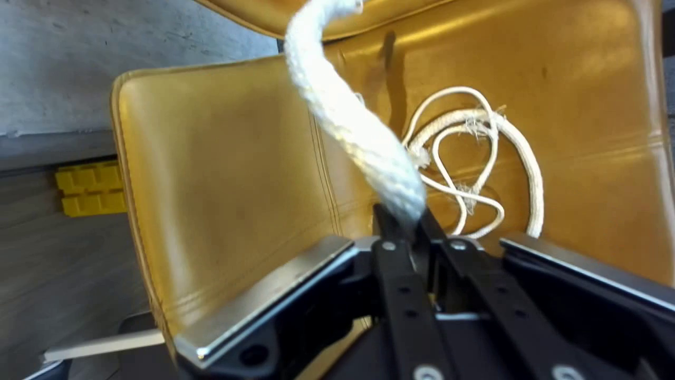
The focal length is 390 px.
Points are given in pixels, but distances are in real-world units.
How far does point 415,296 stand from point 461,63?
1.419 ft

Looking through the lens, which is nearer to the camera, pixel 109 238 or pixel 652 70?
pixel 652 70

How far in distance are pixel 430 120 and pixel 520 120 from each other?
106 mm

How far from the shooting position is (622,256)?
0.465 meters

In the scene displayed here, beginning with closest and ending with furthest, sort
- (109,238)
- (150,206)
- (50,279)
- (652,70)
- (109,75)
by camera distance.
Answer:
(150,206), (652,70), (109,75), (50,279), (109,238)

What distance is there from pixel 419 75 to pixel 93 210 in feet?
3.431

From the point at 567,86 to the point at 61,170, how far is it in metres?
1.254

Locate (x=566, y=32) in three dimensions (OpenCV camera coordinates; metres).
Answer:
(0.258, -0.177, 0.435)

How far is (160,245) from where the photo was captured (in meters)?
0.280

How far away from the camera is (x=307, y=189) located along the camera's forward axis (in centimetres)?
46.1

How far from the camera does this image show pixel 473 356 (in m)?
0.084

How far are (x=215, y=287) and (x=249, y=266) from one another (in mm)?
45

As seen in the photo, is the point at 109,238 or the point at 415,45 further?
the point at 109,238

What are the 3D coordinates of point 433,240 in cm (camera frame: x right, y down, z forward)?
(3.4, 1.8, 13.6)

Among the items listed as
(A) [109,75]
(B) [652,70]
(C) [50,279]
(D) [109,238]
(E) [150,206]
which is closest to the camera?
(E) [150,206]

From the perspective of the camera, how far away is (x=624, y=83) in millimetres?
435

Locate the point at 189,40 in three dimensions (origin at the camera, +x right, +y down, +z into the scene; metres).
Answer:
(-0.260, -0.263, 0.680)

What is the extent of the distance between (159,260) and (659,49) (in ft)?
1.795

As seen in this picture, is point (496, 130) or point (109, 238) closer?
point (496, 130)

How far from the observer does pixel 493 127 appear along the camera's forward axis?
1.541 feet

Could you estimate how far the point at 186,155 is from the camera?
0.970 ft

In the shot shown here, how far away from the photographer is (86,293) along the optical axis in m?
1.225

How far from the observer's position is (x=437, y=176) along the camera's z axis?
498 mm
